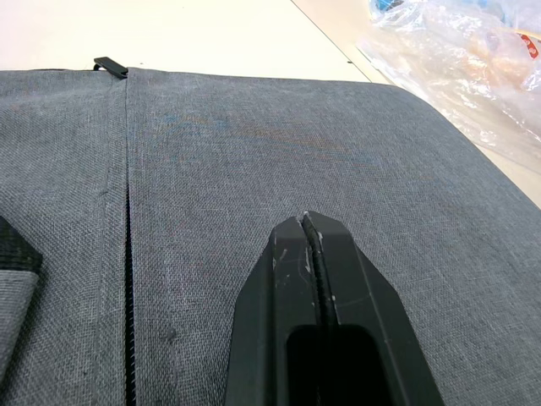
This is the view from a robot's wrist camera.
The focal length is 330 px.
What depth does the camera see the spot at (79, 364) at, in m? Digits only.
0.067
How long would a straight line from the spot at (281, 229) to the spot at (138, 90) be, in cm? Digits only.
10.8
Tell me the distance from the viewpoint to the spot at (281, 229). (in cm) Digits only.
7.6
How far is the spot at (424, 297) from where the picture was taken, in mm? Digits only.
97
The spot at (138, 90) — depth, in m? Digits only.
0.146
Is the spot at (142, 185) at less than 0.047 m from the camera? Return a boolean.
false
